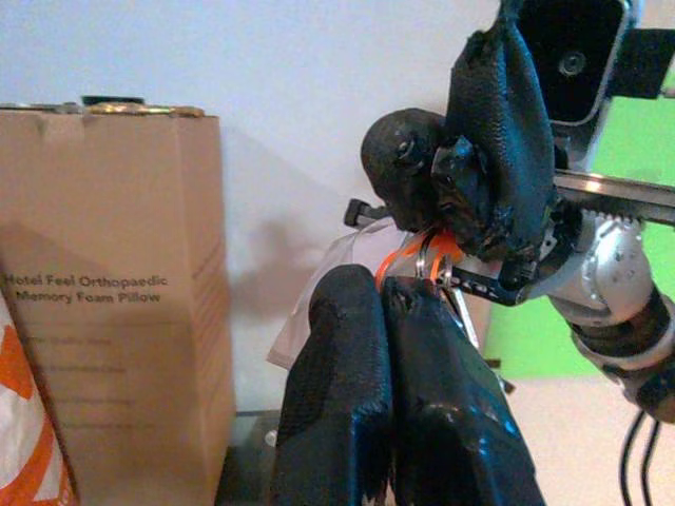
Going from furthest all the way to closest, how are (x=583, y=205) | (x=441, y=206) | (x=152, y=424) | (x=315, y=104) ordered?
(x=315, y=104) → (x=152, y=424) → (x=583, y=205) → (x=441, y=206)

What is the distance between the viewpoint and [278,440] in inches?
2.34

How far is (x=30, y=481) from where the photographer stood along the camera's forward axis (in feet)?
1.15

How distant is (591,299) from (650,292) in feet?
0.13

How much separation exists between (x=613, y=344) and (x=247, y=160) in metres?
0.44

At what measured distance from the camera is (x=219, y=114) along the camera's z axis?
0.52 meters

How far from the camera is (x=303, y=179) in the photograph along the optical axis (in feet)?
1.85

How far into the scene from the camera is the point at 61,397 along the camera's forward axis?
413mm

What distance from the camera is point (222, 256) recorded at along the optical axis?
544mm

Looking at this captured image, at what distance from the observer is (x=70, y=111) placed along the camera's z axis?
34.5 centimetres

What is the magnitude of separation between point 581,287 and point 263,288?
443mm

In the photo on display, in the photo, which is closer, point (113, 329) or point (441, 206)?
point (441, 206)

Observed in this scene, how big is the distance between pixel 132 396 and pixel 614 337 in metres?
0.41

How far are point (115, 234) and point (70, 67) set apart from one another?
0.24 metres

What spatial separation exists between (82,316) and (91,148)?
0.15 meters

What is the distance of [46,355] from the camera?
39.8 cm

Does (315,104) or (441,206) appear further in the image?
(315,104)

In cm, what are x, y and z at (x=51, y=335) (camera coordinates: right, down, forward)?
(-26.7, 7.4, 39.2)

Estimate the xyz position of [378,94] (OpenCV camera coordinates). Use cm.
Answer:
(4.6, -20.5, 54.7)

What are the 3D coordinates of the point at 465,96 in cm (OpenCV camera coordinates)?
(2.2, -2.9, 7.7)

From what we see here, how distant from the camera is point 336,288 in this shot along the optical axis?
0.08 meters

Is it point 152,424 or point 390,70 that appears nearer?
point 152,424

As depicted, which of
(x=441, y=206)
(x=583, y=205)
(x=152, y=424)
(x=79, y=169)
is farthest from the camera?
(x=152, y=424)
